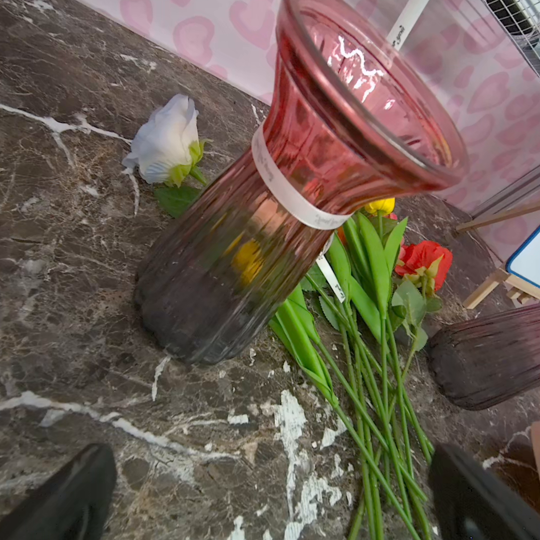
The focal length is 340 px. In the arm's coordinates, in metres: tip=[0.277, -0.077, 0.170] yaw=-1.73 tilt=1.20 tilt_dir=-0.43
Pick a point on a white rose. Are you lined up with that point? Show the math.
White rose: pixel (165, 142)
Going straight down, the gripper lands at: (120, 503)
Offset right in the picture ≈ -0.041 m, ignoring height (the point only appears right of the landing spot because of the viewpoint)
Offset up in the picture ≈ 0.230 m
Picture right, in the arm's axes = (cos(yaw), sin(yaw)) = (cos(-1.73), sin(-1.73)) = (-0.159, -0.987)
Picture up, in the arm's axes = (-sin(yaw), cos(yaw)) = (0.987, -0.159)
Move = offset right × picture right + offset up × picture up = -0.041 × (-0.159, -0.987) + 0.230 × (0.987, -0.159) = (0.234, 0.004) m
New position = tip + move = (0.277, -0.077) + (0.234, 0.004) = (0.511, -0.073) m
Distance to move = √(0.234² + 0.004²) = 0.234 m
Lined up (within 0.02 m)? 0.234 ≥ 0.02, so no
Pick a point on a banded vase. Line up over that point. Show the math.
Banded vase: pixel (270, 230)
Going straight down, the gripper lands at: (120, 503)
Offset right in the picture ≈ 0.008 m
Offset up in the picture ≈ 0.097 m
Picture right, in the arm's axes = (cos(yaw), sin(yaw)) = (cos(-1.73), sin(-1.73)) = (-0.159, -0.987)
Picture up, in the arm's axes = (-sin(yaw), cos(yaw)) = (0.987, -0.159)
Move = offset right × picture right + offset up × picture up = 0.008 × (-0.159, -0.987) + 0.097 × (0.987, -0.159) = (0.094, -0.023) m
New position = tip + move = (0.277, -0.077) + (0.094, -0.023) = (0.371, -0.100) m
Distance to move = √(0.094² + (-0.023)²) = 0.097 m
Lined up before moving (within 0.02 m)? 0.097 ≥ 0.02, so no
